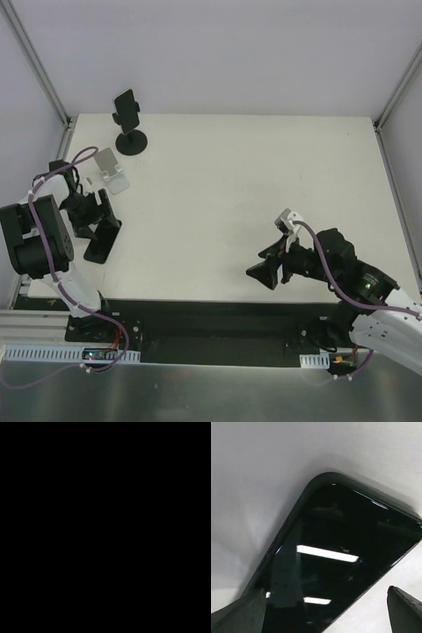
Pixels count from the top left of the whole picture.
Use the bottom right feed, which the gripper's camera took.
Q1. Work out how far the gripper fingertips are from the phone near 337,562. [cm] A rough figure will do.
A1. 2

